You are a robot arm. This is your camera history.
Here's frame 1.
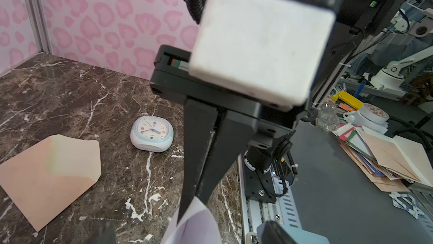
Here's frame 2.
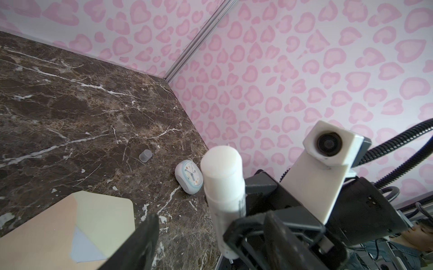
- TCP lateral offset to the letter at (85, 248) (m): 0.20 left
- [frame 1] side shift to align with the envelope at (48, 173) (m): 0.27 left
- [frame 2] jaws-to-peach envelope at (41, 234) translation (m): 0.24 left, 0.13 down, 0.08 forward
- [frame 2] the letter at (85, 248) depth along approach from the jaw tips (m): 0.08
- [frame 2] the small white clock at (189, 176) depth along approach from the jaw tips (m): 0.31
